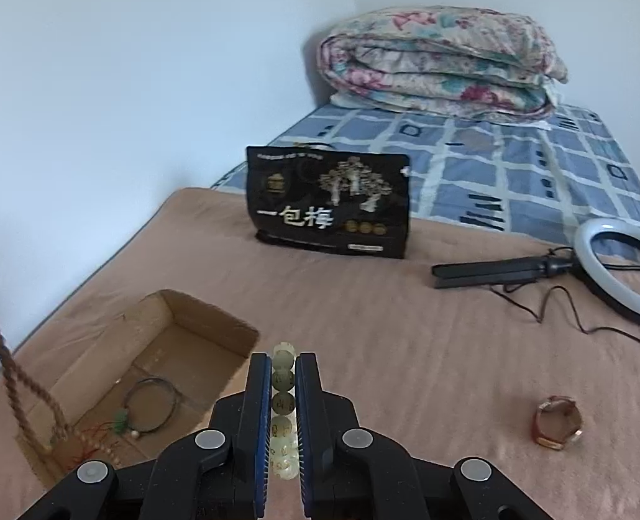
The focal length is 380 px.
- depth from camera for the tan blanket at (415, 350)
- 41.5 centimeters
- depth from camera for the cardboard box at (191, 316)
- 43.7 centimeters
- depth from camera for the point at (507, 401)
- 34.8 centimeters
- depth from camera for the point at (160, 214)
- 68.0 centimeters
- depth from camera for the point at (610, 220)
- 54.1 centimeters
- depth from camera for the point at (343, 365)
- 40.8 centimeters
